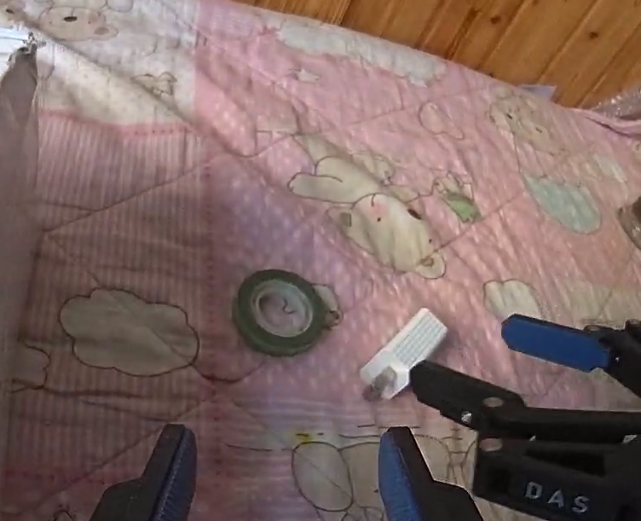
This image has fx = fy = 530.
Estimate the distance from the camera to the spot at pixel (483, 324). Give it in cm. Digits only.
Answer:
33.0
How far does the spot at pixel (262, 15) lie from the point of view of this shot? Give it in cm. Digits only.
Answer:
44.9
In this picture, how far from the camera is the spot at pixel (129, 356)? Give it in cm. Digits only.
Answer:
22.9
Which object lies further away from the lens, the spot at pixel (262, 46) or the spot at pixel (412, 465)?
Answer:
spot at pixel (262, 46)
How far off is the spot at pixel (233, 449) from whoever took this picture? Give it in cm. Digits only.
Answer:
22.2
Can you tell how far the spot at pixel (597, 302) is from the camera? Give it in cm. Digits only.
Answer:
40.0
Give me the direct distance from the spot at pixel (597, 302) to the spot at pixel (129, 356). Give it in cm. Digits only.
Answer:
36.5
